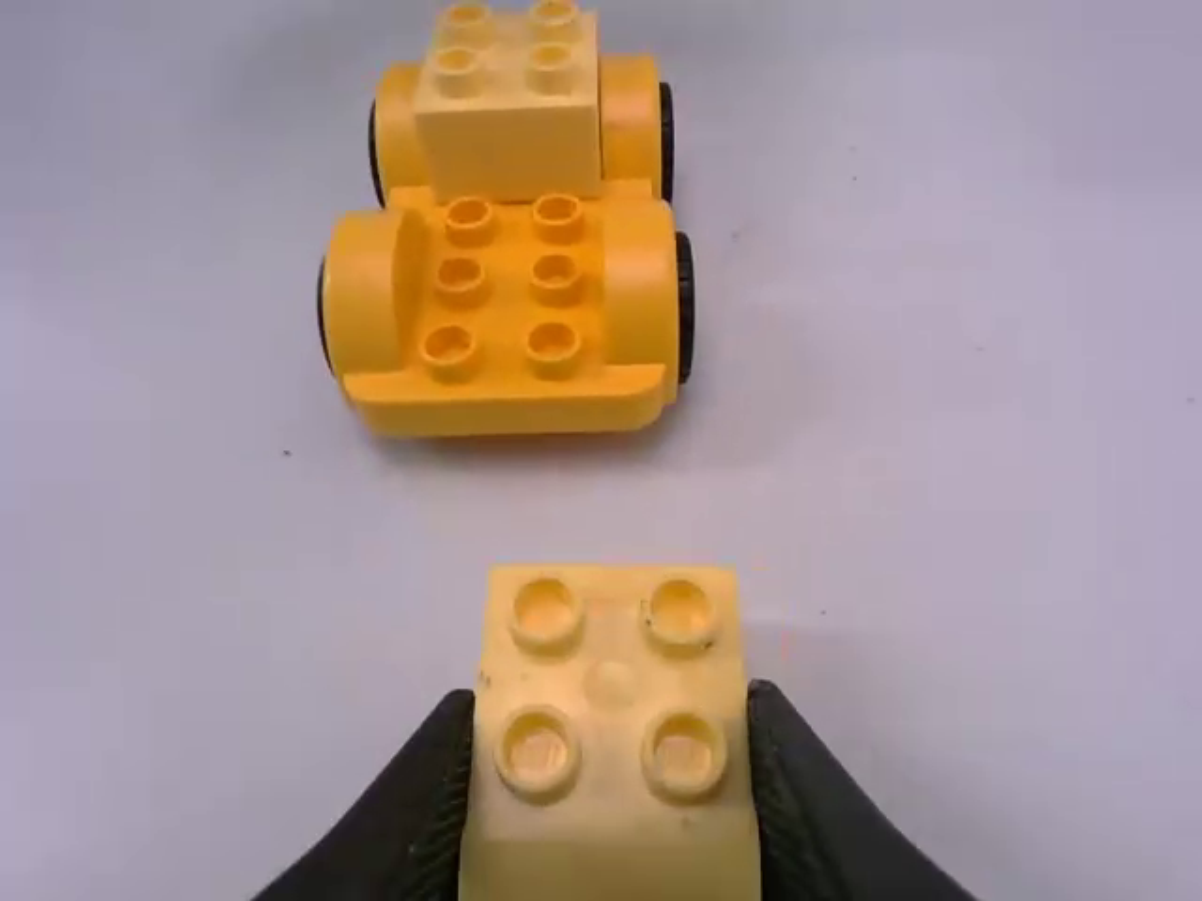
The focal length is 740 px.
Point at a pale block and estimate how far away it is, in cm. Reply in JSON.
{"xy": [611, 845], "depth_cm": 7.7}
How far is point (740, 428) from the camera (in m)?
0.13
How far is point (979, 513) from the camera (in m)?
0.12
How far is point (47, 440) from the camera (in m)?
0.14
